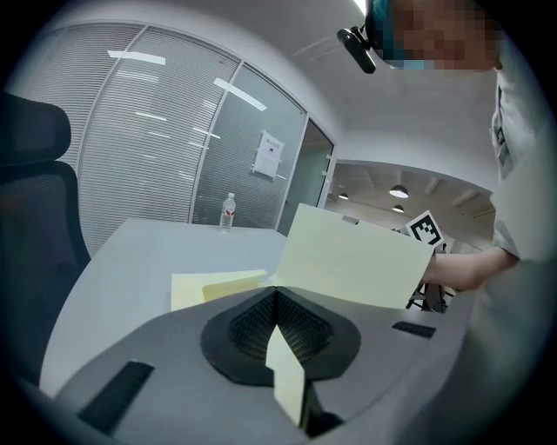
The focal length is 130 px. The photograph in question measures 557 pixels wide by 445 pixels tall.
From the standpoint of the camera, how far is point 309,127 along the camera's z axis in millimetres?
1530

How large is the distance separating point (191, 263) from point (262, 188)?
3.629 ft

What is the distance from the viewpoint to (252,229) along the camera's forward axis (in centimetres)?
89.4

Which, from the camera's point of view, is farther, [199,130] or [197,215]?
[197,215]

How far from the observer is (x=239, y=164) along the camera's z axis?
1.105 m

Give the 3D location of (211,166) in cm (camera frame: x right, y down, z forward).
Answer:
(-52.9, -47.5, 96.5)

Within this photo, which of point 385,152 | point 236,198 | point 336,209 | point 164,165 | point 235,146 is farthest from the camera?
point 336,209

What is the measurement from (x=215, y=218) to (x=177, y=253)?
807 millimetres

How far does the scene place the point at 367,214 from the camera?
475.3cm

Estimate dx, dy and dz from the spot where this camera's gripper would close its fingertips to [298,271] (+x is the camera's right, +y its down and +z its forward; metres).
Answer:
(0.049, 0.073, 0.225)

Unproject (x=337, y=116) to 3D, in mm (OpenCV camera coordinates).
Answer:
(995, -1767, 1690)

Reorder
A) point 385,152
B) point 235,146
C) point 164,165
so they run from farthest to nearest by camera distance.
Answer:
point 385,152
point 235,146
point 164,165

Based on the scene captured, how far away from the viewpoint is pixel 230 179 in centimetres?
110.0

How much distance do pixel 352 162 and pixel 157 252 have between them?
2608 mm

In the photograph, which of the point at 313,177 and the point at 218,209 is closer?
the point at 218,209

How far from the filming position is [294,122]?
1283 millimetres

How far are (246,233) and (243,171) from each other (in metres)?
0.666

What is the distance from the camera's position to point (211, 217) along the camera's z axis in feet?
3.619

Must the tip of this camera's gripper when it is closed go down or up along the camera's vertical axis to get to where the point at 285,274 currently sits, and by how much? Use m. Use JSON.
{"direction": "down", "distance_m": 0.090}

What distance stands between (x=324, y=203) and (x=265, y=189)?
114.1 centimetres

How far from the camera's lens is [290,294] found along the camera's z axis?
92 mm

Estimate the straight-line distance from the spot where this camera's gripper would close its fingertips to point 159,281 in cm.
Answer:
32.5

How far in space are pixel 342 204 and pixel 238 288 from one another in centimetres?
594.4

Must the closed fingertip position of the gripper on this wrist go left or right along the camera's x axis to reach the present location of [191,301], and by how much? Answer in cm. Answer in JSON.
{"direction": "left", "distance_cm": 15.3}

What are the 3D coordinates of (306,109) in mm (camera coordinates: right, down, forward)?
(371, -1405, 1291)

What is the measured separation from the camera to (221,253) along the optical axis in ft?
1.545

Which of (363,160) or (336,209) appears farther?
(336,209)
